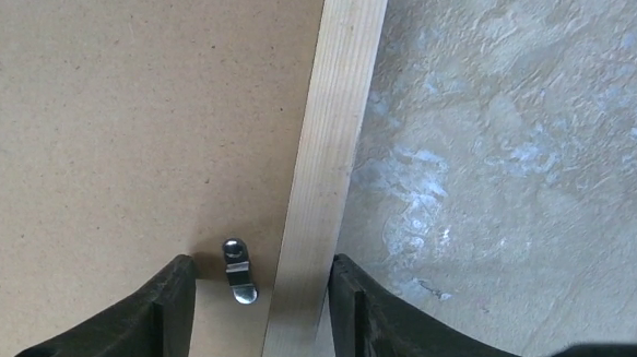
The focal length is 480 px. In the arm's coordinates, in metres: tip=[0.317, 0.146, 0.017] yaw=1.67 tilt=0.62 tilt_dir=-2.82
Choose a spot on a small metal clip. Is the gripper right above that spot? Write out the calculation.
Small metal clip: pixel (233, 246)
Where the gripper would land: (264, 257)
Offset right in the image ≈ -0.010 m
Offset up in the image ≈ 0.004 m
Image right, in the arm's axes = (cos(yaw), sin(yaw)) = (cos(1.67), sin(1.67)) = (-0.099, 0.995)
Image up, in the arm's axes = (-sin(yaw), cos(yaw)) = (-0.995, -0.099)
Move = offset right × image right + offset up × image up = -0.010 × (-0.099, 0.995) + 0.004 × (-0.995, -0.099) = (-0.003, -0.010) m
Goal = tip + move = (0.317, 0.146) + (-0.003, -0.010) = (0.314, 0.136) m
Distance to move = √((-0.003)² + (-0.010)²) = 0.010 m
Lined up (within 0.02 m)? 0.010 < 0.02, so yes
